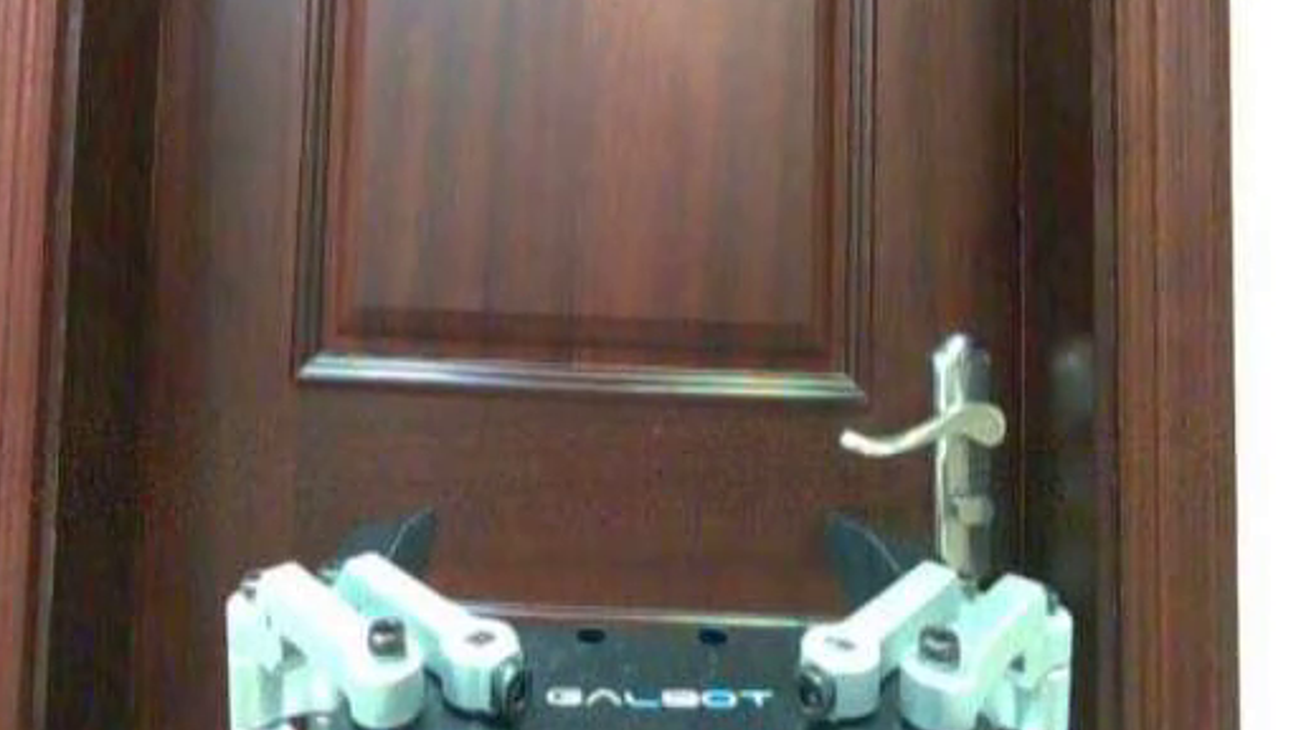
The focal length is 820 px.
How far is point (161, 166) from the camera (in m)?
0.631
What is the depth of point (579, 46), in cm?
64.1
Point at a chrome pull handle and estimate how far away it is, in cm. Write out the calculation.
Pixel: (977, 422)
Edges: (840, 440), (1006, 421)
Span in pixels = sqrt((1006 - 840)^2 + (440 - 421)^2) = 167 px
True span: about 11.8 cm
Depth = focal length * true span / span in pixels = 820 * 11.8 / 167 = 57.9 cm
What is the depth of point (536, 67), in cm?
64.1
